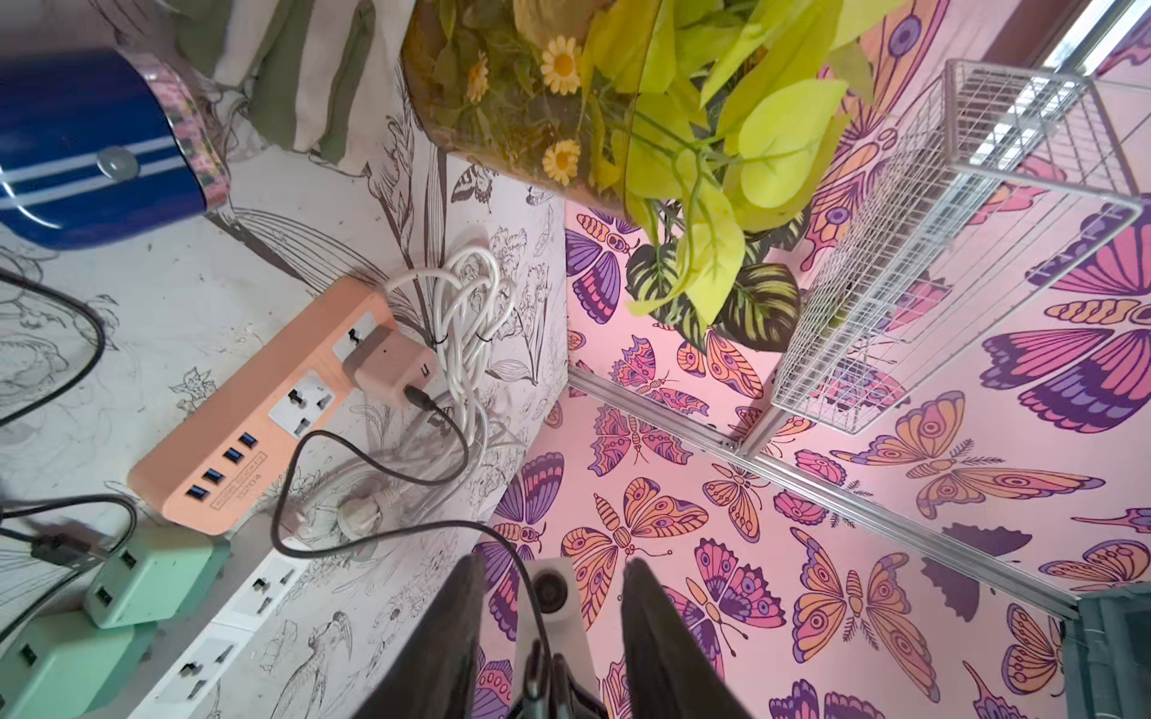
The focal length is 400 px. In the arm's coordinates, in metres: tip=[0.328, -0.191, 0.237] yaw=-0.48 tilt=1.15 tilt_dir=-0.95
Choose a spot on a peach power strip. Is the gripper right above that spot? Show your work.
Peach power strip: pixel (222, 458)
Going straight down, the gripper lands at: (49, 279)
Offset right in the image ≈ -0.015 m (as if seen from straight overhead; perspective puts the point's pixel right of the landing spot)
Offset up in the image ≈ -0.096 m
Image right, in the arm's axes = (cos(yaw), sin(yaw)) = (cos(-0.48), sin(-0.48)) = (0.887, -0.462)
Image up, in the arm's axes = (-sin(yaw), cos(yaw)) = (0.462, 0.887)
Move = offset right · image right + offset up · image up = -0.015 · (0.887, -0.462) + (-0.096) · (0.462, 0.887) = (-0.058, -0.078) m
Target = tip + move = (0.328, -0.191) + (-0.058, -0.078) = (0.270, -0.269) m
Length of the move = √((-0.058)² + (-0.078)²) = 0.097 m
Lined up (within 0.02 m)? 0.097 ≥ 0.02, so no
